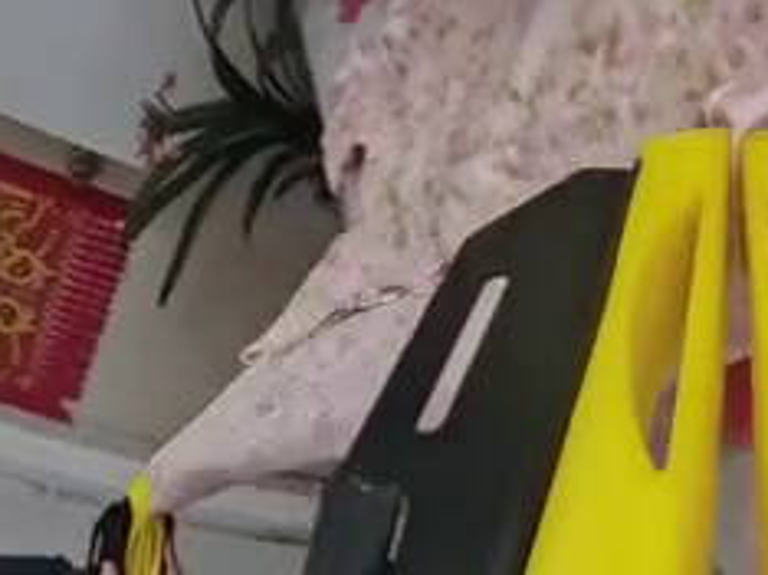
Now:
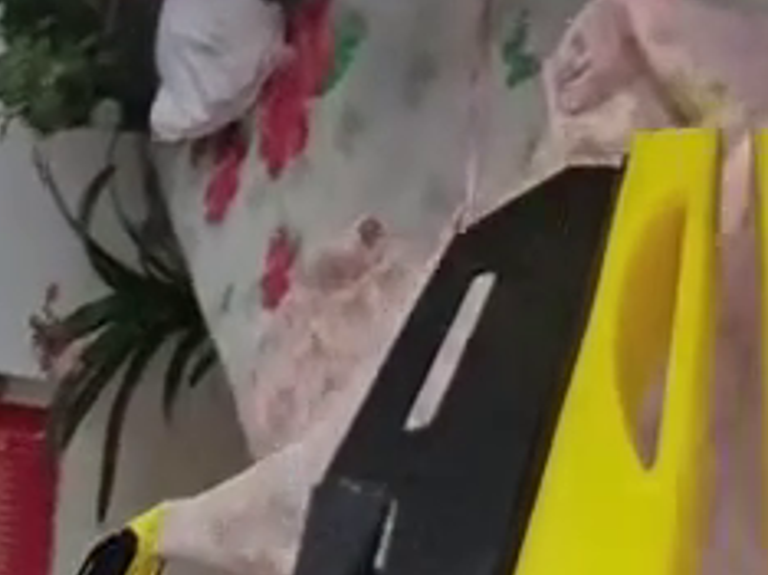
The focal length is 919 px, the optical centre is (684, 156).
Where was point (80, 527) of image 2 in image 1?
[134, 319]
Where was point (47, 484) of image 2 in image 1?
[112, 270]
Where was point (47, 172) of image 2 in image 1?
out of view
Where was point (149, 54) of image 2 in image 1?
out of view
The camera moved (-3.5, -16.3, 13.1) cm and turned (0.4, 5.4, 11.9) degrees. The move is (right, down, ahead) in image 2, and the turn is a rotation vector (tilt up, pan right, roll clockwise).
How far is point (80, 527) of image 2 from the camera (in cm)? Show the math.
In image 1: (134, 319)
Lens distortion: too large to triangulate
Depth by eye: about 190.0 cm
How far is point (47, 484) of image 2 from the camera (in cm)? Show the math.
In image 1: (112, 270)
Lens distortion: too large to triangulate
Depth by eye: about 182.6 cm
